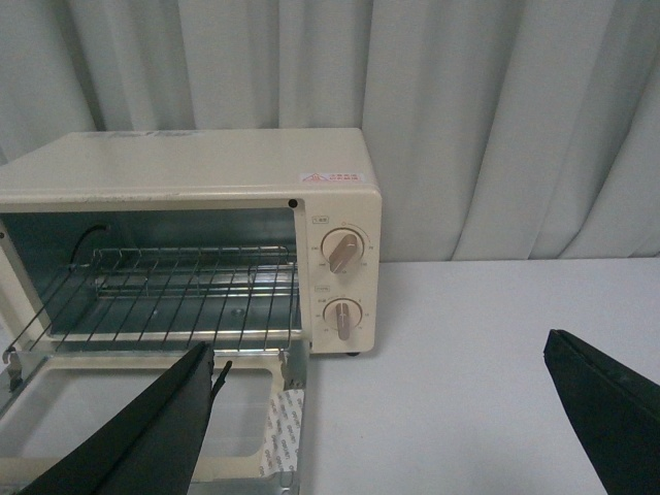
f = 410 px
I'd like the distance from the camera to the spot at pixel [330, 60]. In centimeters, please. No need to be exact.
approx. 45 centimeters
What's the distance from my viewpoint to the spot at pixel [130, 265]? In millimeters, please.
approx. 506 millimeters
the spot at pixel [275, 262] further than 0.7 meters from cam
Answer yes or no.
no
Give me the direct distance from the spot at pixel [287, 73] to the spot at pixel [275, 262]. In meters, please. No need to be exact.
approx. 0.22 meters
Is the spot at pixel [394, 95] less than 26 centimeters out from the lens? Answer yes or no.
no
